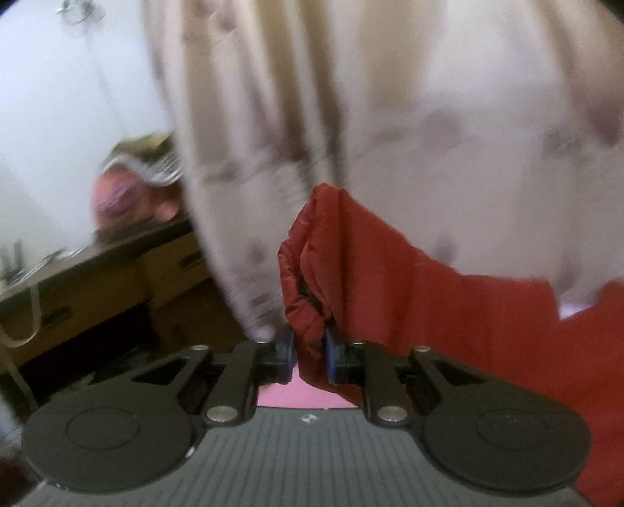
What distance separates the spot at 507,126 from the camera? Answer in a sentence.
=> The distance between the lens and the spot at 507,126 is 31.4 cm.
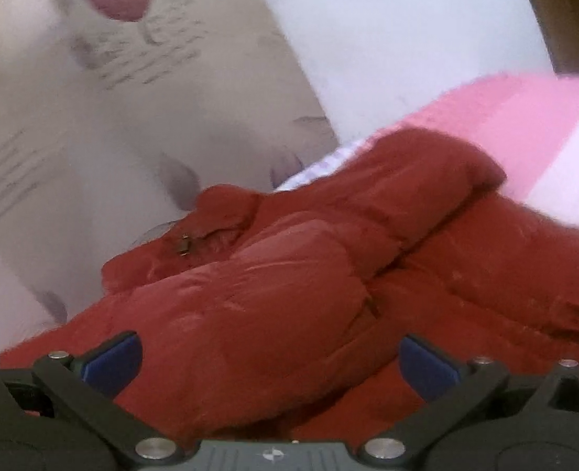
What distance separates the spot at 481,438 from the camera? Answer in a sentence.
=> The distance between the lens and the spot at 481,438 is 5.7 cm.
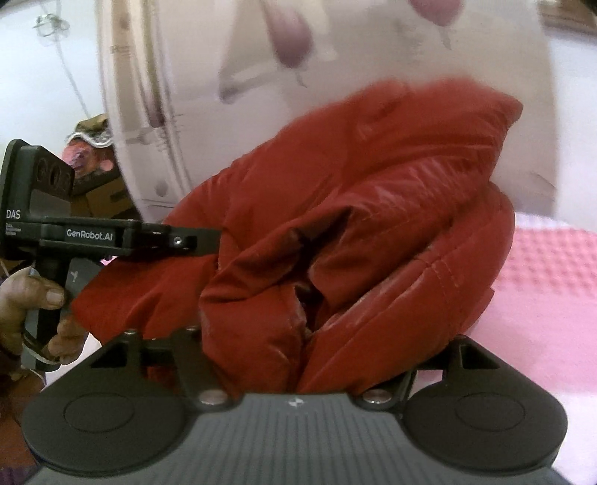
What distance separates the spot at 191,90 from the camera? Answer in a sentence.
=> The distance between the lens and the spot at 191,90 is 63.9 cm.
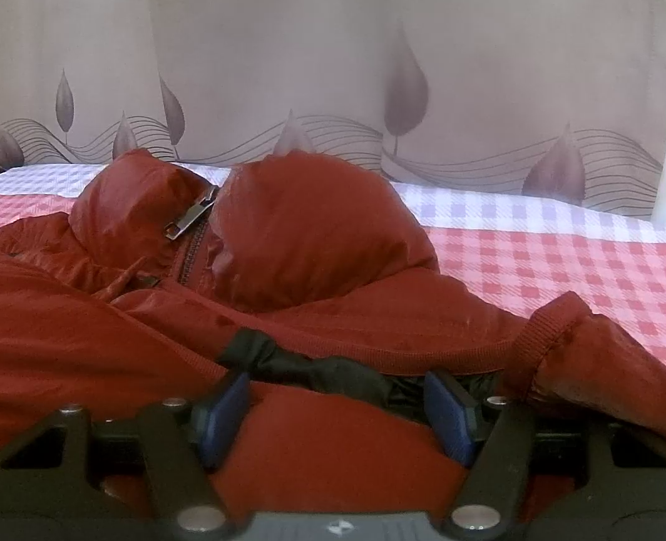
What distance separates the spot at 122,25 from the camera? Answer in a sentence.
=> The distance between the lens and the spot at 122,25 is 44.7 cm.
